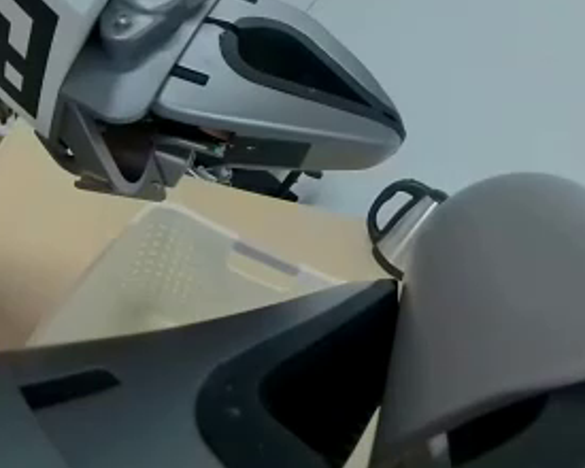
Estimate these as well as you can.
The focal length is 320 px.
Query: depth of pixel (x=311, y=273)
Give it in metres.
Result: 0.368 metres.
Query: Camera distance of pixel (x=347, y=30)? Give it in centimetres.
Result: 139.3 centimetres.
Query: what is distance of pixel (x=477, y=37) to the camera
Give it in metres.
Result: 0.804 metres.
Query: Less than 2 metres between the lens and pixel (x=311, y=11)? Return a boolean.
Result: True
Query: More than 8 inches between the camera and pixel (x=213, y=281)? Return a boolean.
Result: True
